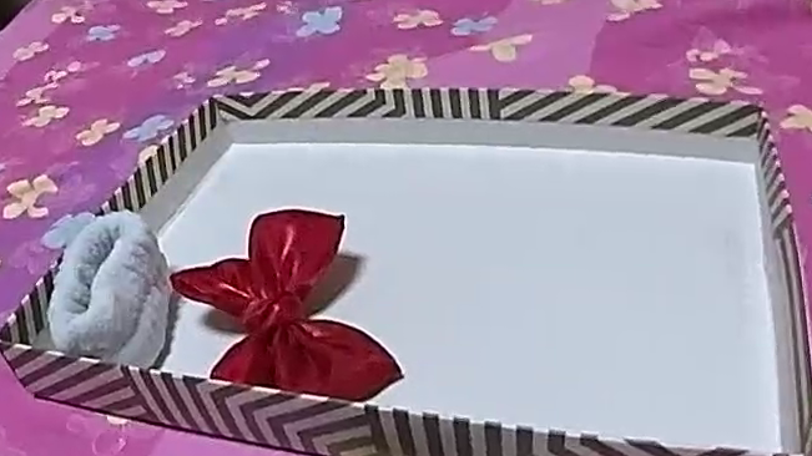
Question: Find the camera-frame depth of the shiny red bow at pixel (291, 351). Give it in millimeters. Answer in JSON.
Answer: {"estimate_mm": 307}

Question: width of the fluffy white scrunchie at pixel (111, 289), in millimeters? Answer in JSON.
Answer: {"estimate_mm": 53}

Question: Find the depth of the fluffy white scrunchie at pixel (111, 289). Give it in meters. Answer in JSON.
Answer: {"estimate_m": 0.323}

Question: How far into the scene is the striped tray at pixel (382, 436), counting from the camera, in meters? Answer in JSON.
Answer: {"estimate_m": 0.254}

